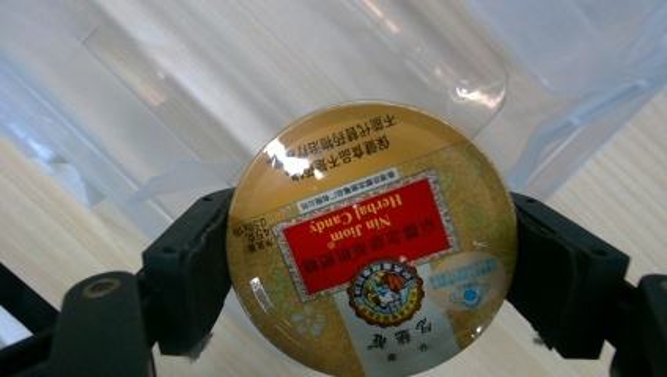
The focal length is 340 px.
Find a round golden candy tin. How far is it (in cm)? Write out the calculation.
Location: (372, 236)
Edge pixels: (228, 238), (515, 238)
Size in pixels = 515 - 228 = 287 px
Physical size ≈ 6.5 cm
Depth = focal length × physical size / size in pixels = 340 × 6.5 / 287 = 7.7 cm
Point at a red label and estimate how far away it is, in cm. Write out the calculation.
Location: (390, 225)
Edge pixels: (296, 263), (440, 212)
Size in pixels = √((440 - 296)² + (263 - 212)²) = 153 px
Physical size ≈ 3.4 cm
Depth = focal length × physical size / size in pixels = 340 × 3.4 / 153 = 7.6 cm
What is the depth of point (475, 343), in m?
0.224
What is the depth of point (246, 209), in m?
0.078
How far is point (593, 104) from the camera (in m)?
0.215
